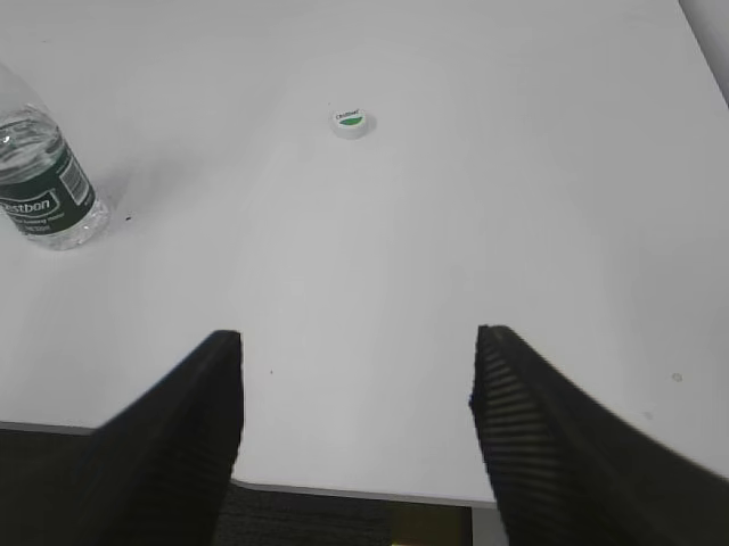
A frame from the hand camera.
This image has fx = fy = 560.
### fingertips—the white cap near (347,124) distance?
38.0 cm

### Right or left: which way to slide the gripper toward the bottle near (49,198)?
left

### Is the bottle near (49,198) beyond where the jaws end up after a 10 cm advance along their pointing direction? Write 1 for yes and 0 for no.
1

